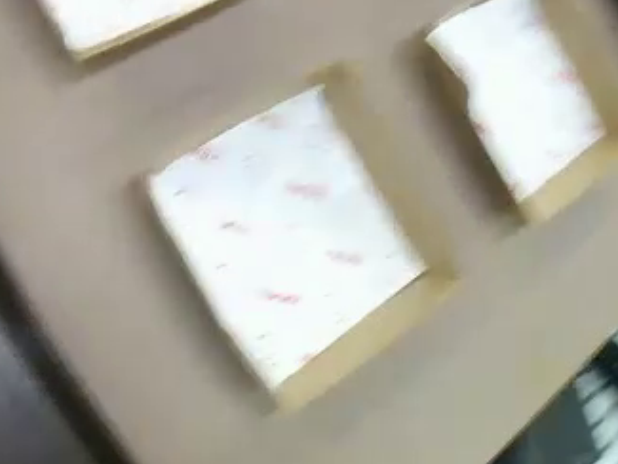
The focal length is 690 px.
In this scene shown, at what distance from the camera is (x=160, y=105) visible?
1.198 feet

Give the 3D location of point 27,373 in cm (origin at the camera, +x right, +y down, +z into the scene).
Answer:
(-14.1, 6.7, 31.7)

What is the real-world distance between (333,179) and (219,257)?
8.2 centimetres

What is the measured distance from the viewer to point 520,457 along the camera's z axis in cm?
57.3

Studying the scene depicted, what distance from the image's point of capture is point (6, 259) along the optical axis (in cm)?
32.5

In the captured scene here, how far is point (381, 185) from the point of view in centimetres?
40.9

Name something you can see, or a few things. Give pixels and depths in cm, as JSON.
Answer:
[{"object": "box", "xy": [280, 238], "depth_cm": 38.1}]

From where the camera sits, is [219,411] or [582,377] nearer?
[219,411]

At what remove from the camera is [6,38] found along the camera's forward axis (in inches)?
13.30

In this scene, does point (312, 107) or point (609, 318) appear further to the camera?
point (609, 318)

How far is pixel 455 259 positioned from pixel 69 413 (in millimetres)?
234

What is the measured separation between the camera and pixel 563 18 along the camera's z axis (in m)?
0.48

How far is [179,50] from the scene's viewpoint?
0.37 meters

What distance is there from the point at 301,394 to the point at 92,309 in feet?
0.40

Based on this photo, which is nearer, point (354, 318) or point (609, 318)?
point (354, 318)

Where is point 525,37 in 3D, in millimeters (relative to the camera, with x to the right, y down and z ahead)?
(152, -142, 465)

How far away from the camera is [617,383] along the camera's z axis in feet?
2.12

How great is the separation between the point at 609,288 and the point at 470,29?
0.700 feet
